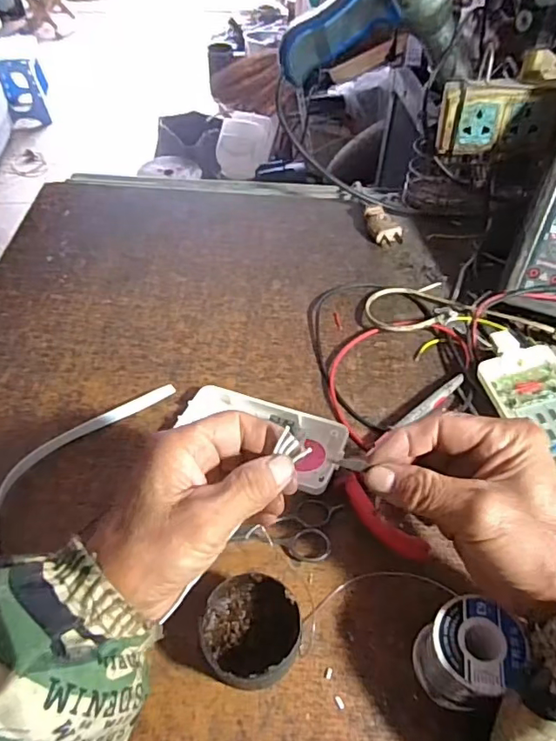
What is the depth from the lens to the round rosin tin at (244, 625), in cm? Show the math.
Edge pixels: (249, 573), (249, 690)
Actual size across the line of sight ≈ 7.1 cm
Size in pixels = 690 − 573 = 117 px
Focal length ≈ 540 px
Distance from the camera = focal length × actual size / size in pixels = 540 × 7.1 / 117 = 32.8 cm
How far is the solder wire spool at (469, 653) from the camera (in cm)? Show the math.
Edge pixels: (469, 595), (469, 711)
Actual size across the line of sight ≈ 6.7 cm
Size in pixels = 711 − 595 = 116 px
Distance from the camera = focal length × actual size / size in pixels = 540 × 6.7 / 116 = 31.2 cm
